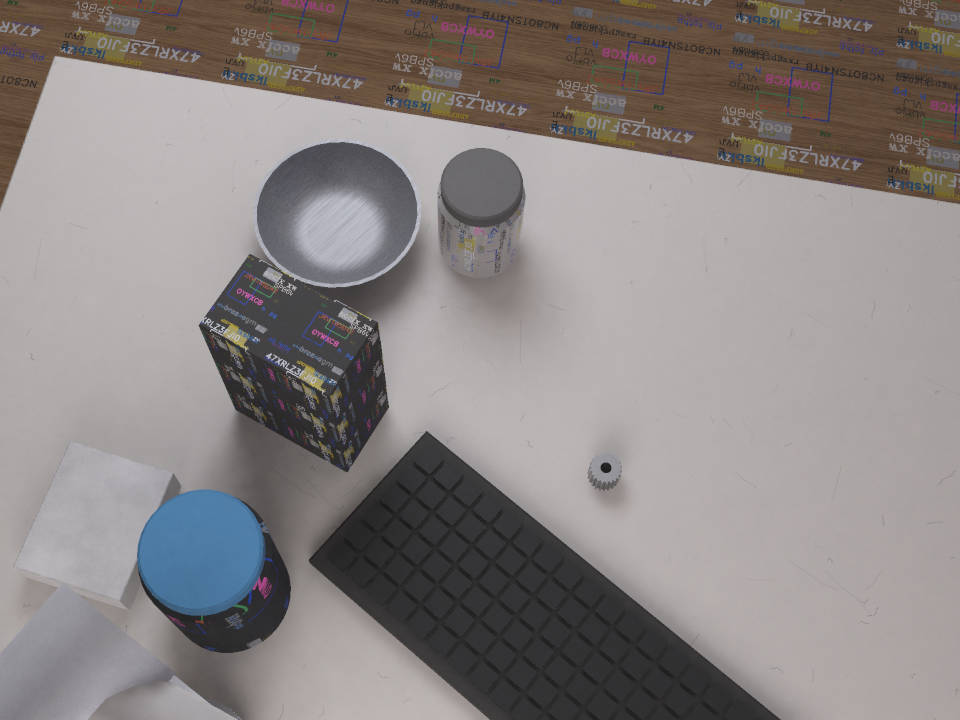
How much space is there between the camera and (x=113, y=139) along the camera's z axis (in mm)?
1107

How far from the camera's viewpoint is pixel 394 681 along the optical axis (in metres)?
0.945

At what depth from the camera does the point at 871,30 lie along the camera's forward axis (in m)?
1.934

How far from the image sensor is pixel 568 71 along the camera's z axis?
74.68 inches

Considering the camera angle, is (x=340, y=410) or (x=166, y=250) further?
(x=166, y=250)

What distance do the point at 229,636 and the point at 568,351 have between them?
340 mm

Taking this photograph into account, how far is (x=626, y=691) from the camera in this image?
0.929 metres

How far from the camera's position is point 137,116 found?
3.661 feet

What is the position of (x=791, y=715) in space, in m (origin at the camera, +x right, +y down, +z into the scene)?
(0.220, 0.251, 0.942)

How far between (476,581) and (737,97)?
1.129m

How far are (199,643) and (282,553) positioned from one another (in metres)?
0.090

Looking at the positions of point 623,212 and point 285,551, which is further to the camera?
point 623,212

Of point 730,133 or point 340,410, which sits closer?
point 340,410

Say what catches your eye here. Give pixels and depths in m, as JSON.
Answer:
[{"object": "keyboard", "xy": [512, 605], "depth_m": 0.950}, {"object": "jar", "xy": [480, 212], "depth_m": 0.975}]

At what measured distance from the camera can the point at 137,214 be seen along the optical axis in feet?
3.547

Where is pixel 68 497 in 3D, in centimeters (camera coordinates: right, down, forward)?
(-29.5, 9.9, 95.7)

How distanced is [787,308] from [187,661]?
1.743 ft

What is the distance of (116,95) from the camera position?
3.685 feet
